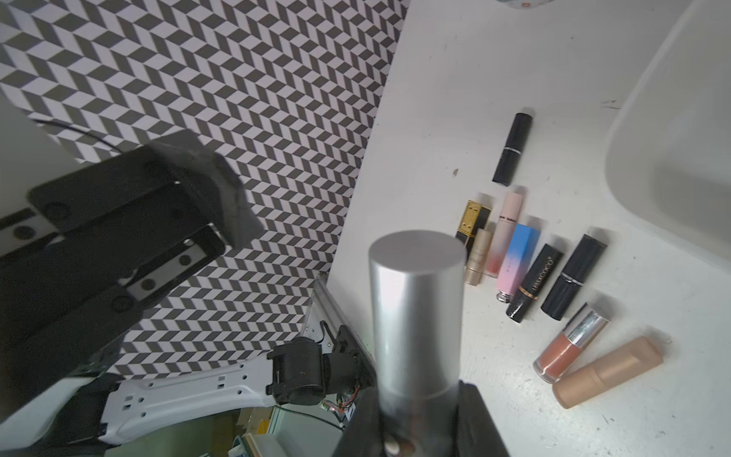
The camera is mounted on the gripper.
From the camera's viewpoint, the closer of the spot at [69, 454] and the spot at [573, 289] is the spot at [573, 289].
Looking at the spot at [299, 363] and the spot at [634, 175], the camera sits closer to the spot at [634, 175].
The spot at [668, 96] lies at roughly 0.19 metres from the camera.
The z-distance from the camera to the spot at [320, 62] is 0.61 metres.
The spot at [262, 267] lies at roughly 0.69 metres from the camera.
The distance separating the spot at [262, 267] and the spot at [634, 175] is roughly 0.67 metres.
